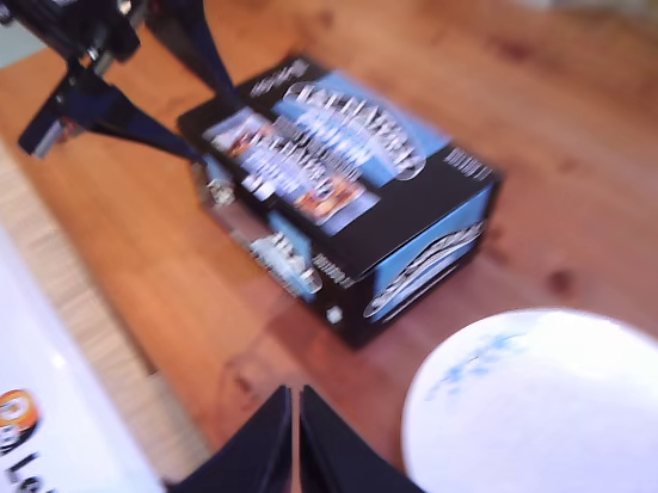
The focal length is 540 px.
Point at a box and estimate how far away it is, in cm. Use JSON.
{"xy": [351, 197], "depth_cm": 38.7}
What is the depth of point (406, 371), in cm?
40.5
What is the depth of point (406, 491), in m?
0.083
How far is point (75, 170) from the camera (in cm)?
58.7
